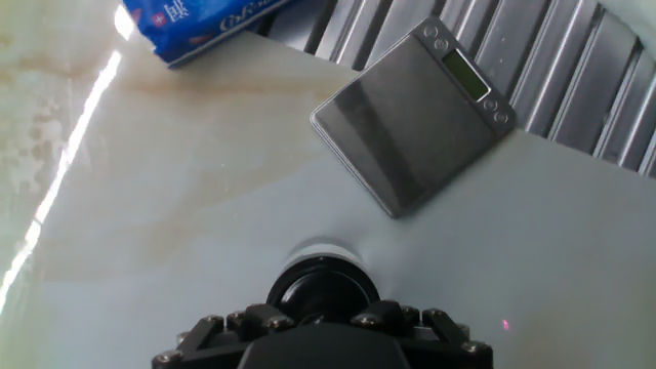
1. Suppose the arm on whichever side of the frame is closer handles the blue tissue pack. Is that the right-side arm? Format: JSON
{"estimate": "no"}
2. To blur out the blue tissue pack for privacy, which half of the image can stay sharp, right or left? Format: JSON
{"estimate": "right"}
